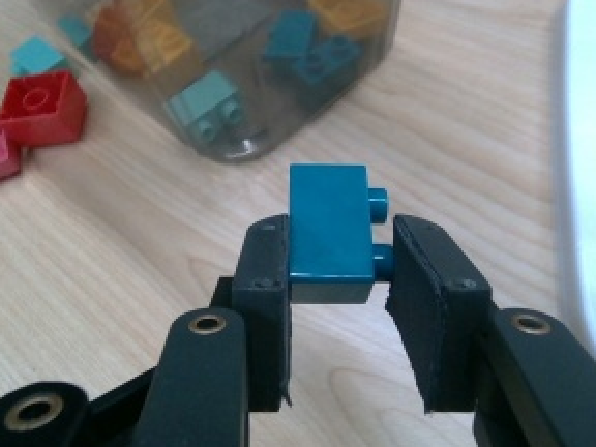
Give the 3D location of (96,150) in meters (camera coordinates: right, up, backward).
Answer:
(-0.103, 0.037, -0.230)

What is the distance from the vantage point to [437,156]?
0.674 ft

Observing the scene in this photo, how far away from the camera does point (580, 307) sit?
0.519ft

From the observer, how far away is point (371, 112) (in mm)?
222

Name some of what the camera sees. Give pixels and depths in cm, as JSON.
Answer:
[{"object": "teal brick", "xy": [330, 234], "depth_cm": 10.5}]

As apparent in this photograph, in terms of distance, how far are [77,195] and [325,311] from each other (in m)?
0.133

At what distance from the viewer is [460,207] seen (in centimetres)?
19.1

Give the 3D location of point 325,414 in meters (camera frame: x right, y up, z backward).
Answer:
(0.010, -0.067, -0.157)

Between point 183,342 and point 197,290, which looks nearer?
point 183,342

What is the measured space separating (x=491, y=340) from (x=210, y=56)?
122 mm

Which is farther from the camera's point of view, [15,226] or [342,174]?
[15,226]

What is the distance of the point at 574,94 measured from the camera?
201mm

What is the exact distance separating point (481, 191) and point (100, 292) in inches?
6.64

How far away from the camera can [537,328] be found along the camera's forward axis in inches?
2.76

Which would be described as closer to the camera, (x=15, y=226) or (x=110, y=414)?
(x=110, y=414)

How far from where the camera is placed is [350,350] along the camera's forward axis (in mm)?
167

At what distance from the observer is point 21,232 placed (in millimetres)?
210

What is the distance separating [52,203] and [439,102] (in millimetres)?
194
